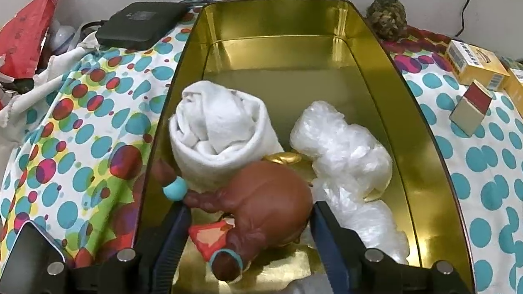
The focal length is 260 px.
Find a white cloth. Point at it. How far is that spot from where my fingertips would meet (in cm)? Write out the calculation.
Where the fingertips would meet: at (249, 202), depth ≈ 13.1 cm
White cloth: at (220, 129), depth ≈ 12.1 cm
Forward = object depth − fingertip depth = 12.1 − 13.1 = -1.0 cm
Right of the fingertips ≈ -1.4 cm
Down from the fingertips ≈ -3.8 cm
Distance = √(forward² + right² + down²) = √((-1.0)² + (-1.4)² + (-3.8)²) = 4.2 cm
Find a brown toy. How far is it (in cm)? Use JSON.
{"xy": [268, 201], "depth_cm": 10.3}
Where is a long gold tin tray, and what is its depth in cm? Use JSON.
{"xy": [294, 52], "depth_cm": 24.8}
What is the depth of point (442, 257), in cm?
9.5
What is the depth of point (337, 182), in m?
0.131
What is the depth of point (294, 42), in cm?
25.7
